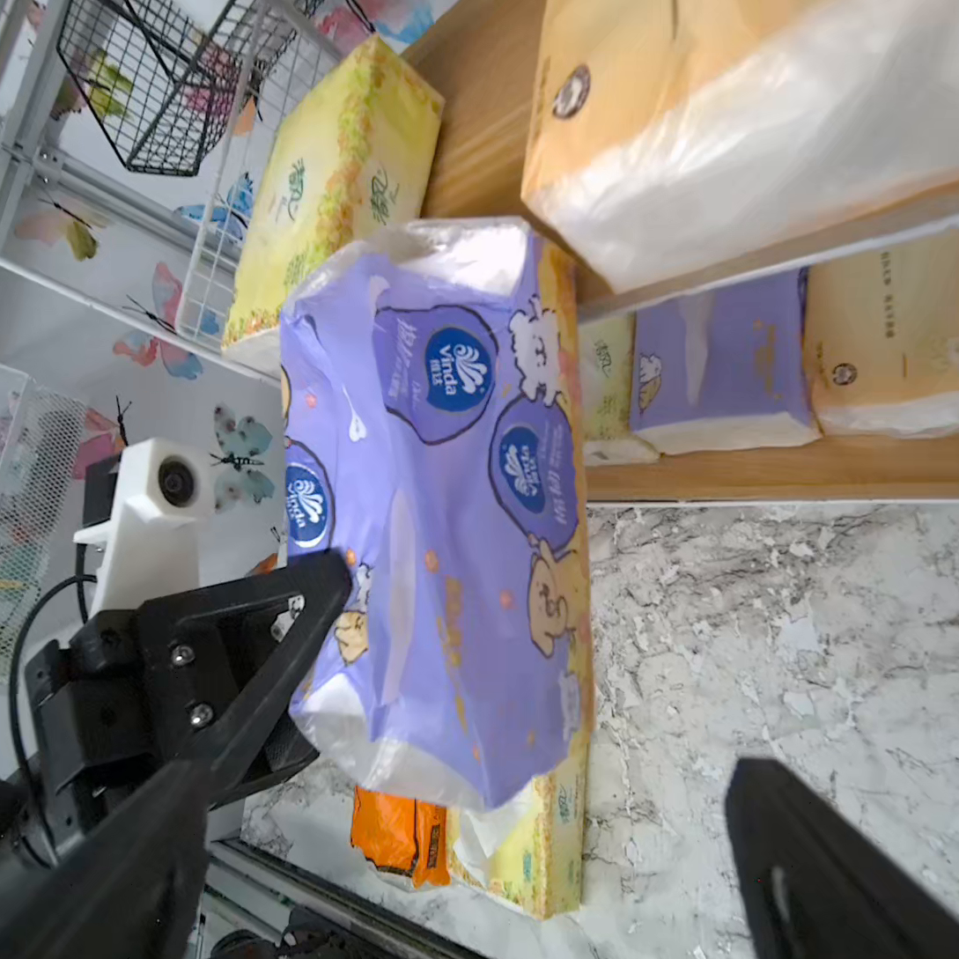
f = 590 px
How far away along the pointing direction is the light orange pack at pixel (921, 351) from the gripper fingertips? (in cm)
About 21.7cm
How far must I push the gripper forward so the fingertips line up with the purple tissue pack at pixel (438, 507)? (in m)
About 0.074m
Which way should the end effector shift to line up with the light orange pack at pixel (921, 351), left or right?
Right
